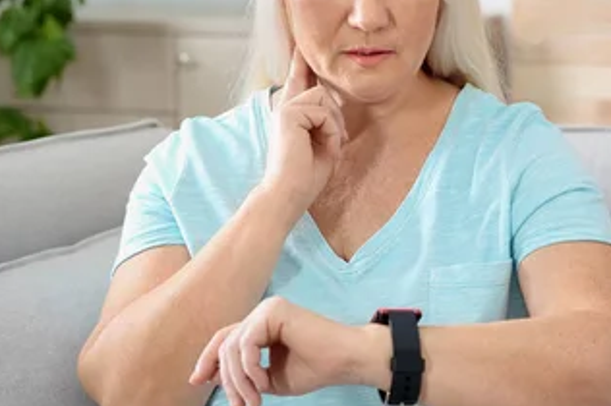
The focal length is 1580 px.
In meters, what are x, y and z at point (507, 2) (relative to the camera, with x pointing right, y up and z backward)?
(0.49, 0.48, -3.81)

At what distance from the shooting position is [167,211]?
1.51 meters

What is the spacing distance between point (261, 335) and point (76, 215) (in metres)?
0.62

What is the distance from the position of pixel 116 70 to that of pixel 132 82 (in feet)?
0.16

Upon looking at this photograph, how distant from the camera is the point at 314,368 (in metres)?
1.26

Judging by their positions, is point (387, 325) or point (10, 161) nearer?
point (387, 325)

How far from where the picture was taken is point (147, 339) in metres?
1.38

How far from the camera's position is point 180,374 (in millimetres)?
1388

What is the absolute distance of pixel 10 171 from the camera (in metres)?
1.76

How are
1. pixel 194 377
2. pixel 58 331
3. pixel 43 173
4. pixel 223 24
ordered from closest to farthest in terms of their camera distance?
1. pixel 194 377
2. pixel 58 331
3. pixel 43 173
4. pixel 223 24

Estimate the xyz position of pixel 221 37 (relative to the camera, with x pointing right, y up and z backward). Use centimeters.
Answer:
(-19, 38, -366)

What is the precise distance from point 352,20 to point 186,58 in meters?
2.26

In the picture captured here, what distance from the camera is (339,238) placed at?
4.89 ft

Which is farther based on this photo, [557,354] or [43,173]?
[43,173]

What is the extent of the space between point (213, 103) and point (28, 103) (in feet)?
1.65

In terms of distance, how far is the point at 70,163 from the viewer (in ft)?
6.12

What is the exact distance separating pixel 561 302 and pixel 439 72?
13.2 inches

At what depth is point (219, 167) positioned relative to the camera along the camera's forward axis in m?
1.53

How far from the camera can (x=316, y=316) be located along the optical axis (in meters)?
1.28

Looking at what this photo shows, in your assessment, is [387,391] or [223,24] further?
[223,24]

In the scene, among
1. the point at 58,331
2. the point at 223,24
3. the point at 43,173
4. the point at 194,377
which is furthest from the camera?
the point at 223,24

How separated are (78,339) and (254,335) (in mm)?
355

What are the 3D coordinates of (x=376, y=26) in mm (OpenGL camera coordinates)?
(65, 163, -1449)
